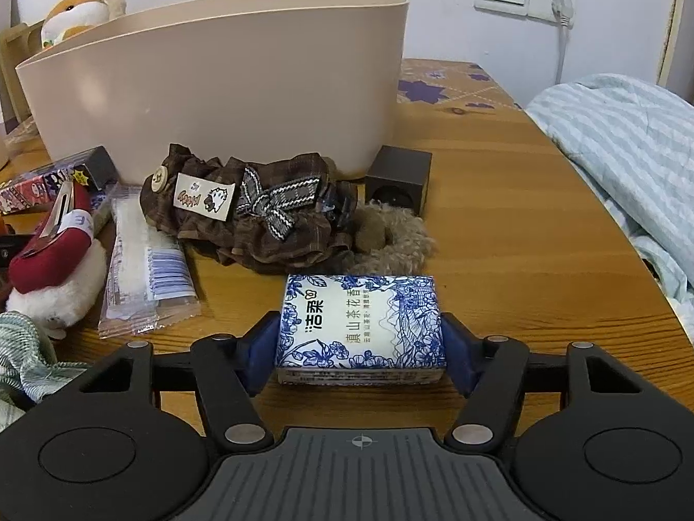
(1) Using the blue-and-white box near (347,330) as the baseline, is the small black cube near (396,179) farther from the camera or closer to it?
Solution: farther
(2) Does the small black cube near (396,179) have a width below 70mm? Answer yes or no.
Solution: yes
(3) Which way, up or down in the image, would the blue-and-white box near (347,330) have to slide to end up at the small black cube near (396,179)?
Solution: up
